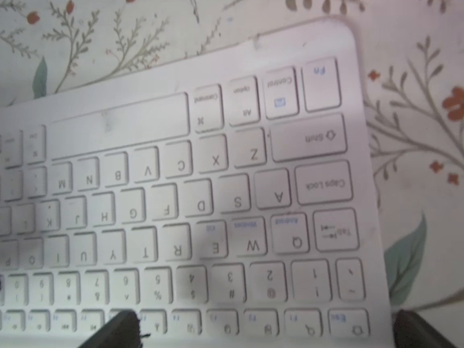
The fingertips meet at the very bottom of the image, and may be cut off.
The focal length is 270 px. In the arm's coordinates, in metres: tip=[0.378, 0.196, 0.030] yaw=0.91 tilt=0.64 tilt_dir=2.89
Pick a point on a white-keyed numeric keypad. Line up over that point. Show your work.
White-keyed numeric keypad: pixel (156, 189)
Where the gripper would land: (279, 312)
Offset right in the picture ≈ -0.060 m
Offset up in the picture ≈ 0.047 m
Picture right, in the arm's axes = (cos(yaw), sin(yaw)) = (cos(0.91), sin(0.91)) = (0.614, 0.790)
Picture up, in the arm's axes = (-sin(yaw), cos(yaw)) = (-0.790, 0.614)
Move = offset right · picture right + offset up · picture up = -0.060 · (0.614, 0.790) + 0.047 · (-0.790, 0.614) = (-0.074, -0.019) m
New position = tip + move = (0.378, 0.196) + (-0.074, -0.019) = (0.304, 0.177) m
Distance to move = √((-0.074)² + (-0.019)²) = 0.076 m
Lined up before the move (within 0.02 m)? 0.076 ≥ 0.02, so no
